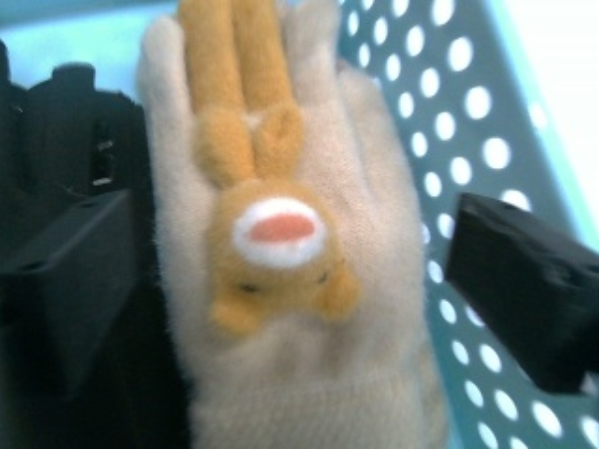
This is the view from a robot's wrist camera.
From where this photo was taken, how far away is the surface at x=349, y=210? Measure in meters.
0.107 m

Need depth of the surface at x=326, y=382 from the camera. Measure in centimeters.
11.5 cm

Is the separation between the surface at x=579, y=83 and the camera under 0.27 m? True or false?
True

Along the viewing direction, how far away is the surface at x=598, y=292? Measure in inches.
2.8 in

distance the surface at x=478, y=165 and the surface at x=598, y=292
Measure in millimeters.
59 mm

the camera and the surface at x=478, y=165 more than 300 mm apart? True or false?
False

